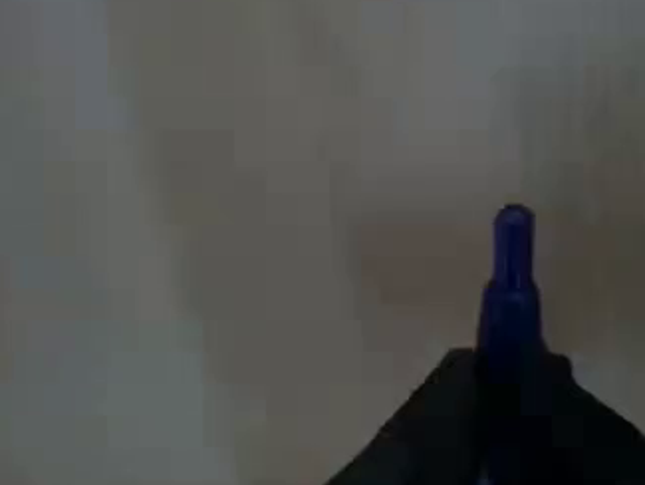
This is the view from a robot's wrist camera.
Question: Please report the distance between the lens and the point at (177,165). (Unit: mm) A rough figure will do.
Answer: about 168 millimetres

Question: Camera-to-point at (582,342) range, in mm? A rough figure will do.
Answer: about 135 millimetres

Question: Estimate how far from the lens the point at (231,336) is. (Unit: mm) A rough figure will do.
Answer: about 168 millimetres

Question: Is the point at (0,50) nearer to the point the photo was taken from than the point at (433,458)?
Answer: no

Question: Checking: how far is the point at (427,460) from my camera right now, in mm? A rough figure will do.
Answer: about 66 millimetres

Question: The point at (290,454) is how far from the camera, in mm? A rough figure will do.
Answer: about 167 millimetres

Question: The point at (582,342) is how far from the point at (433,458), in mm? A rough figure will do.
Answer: about 83 millimetres

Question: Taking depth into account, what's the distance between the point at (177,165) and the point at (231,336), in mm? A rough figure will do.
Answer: about 44 millimetres

